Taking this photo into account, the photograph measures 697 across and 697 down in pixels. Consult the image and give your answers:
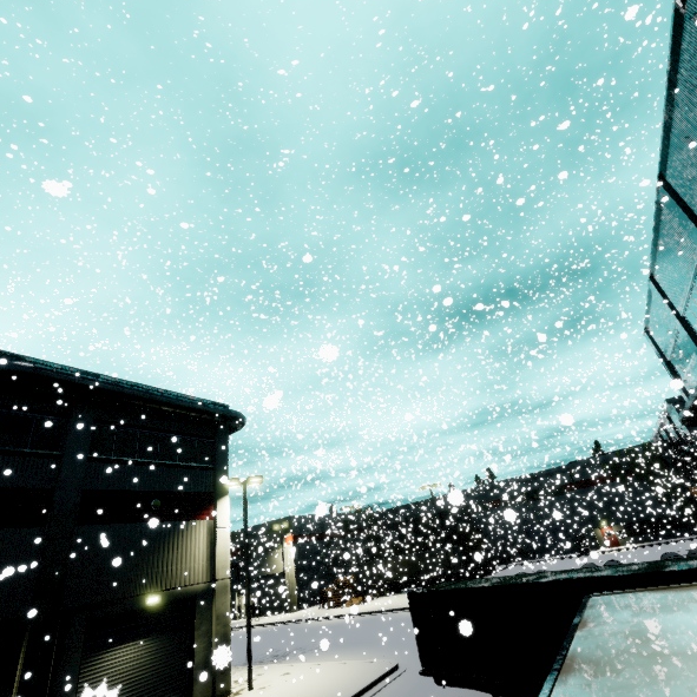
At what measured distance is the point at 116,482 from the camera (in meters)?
18.2

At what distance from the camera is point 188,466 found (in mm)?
21599

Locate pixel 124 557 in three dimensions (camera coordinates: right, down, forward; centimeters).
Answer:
(-1012, 943, 1729)

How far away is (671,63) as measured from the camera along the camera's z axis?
10034 mm

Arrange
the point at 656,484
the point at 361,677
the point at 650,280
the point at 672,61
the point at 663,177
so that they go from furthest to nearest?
the point at 656,484
the point at 650,280
the point at 361,677
the point at 663,177
the point at 672,61

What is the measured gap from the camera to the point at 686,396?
2371 cm

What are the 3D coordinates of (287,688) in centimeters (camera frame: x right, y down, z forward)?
(-285, 1582, 1777)

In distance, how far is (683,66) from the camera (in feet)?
32.8

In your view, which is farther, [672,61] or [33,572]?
[33,572]

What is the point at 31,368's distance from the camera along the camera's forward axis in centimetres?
1606

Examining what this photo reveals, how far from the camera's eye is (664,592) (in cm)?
475

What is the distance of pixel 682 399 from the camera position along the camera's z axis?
48.6 m

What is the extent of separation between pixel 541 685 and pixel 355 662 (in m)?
13.4

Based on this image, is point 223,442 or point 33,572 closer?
point 33,572

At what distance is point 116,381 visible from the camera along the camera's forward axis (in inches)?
793

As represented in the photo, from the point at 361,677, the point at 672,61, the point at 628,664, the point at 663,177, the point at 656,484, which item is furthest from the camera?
the point at 656,484

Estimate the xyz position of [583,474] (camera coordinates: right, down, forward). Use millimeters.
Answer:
(32972, 17678, 52641)

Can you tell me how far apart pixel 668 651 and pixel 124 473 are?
2104cm

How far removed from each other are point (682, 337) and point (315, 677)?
2607 cm

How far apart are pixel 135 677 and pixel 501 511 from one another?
53177 millimetres

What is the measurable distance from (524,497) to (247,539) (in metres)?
47.8

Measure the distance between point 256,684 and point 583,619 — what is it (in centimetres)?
2179

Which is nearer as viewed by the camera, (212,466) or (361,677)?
(361,677)
